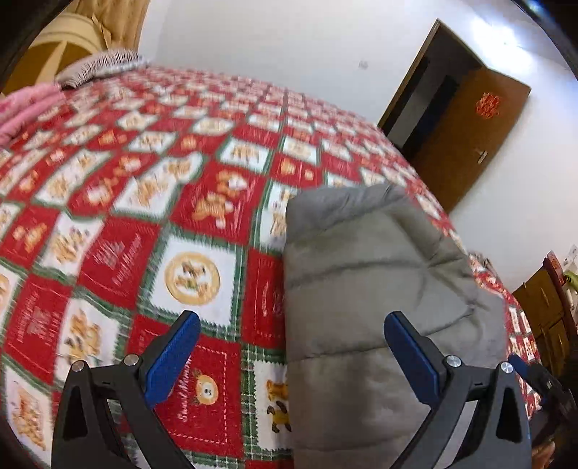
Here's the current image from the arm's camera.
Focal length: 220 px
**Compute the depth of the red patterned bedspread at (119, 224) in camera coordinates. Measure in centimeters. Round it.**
roughly 18 cm

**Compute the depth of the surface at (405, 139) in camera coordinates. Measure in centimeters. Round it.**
roughly 333 cm

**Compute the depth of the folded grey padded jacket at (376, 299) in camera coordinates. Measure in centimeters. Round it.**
roughly 15 cm

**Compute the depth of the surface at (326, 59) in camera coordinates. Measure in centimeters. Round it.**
roughly 142 cm

